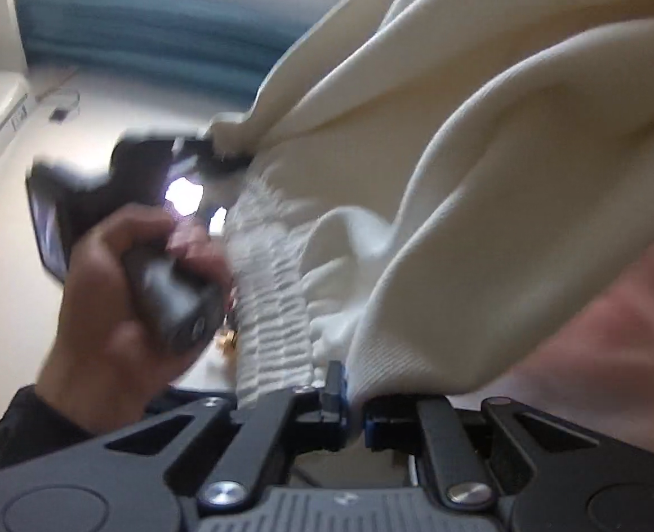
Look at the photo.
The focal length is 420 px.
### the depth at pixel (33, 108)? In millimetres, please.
1643

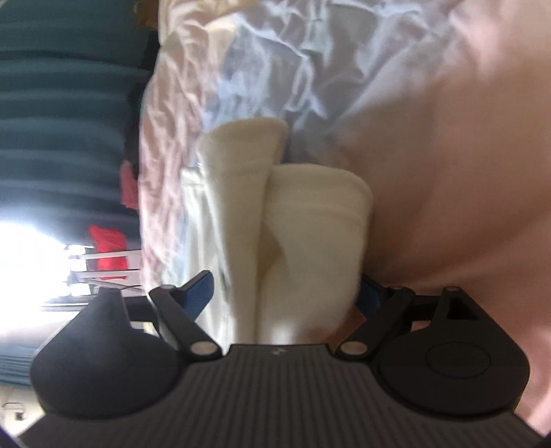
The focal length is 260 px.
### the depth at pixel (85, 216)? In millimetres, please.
1248

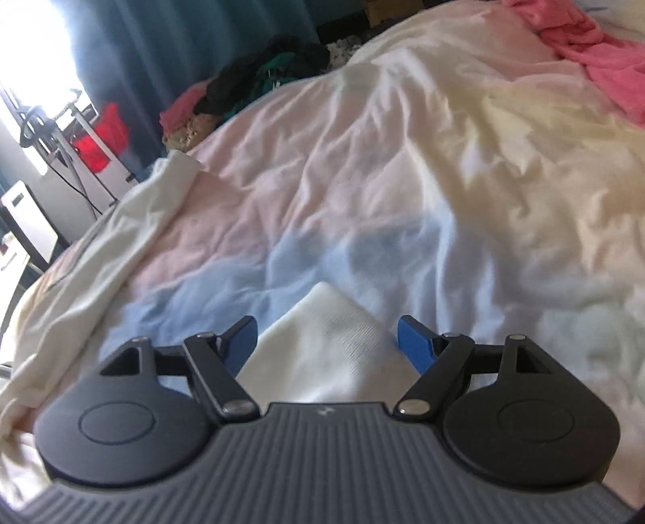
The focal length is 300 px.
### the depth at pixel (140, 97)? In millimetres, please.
1103

